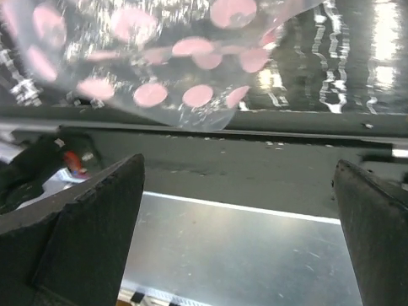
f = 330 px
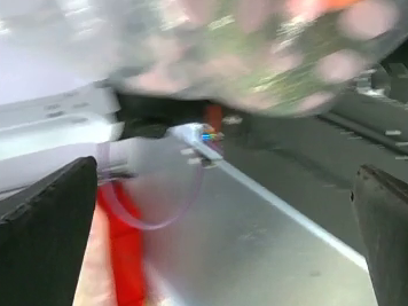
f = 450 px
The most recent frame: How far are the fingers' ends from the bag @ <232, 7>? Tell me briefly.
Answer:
Measured at the fingertips, my distance to the bag @ <232, 7> is 11.0 centimetres.
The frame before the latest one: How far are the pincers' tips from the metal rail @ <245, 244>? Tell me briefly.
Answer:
The gap from the gripper tips to the metal rail @ <245, 244> is around 43.6 centimetres.
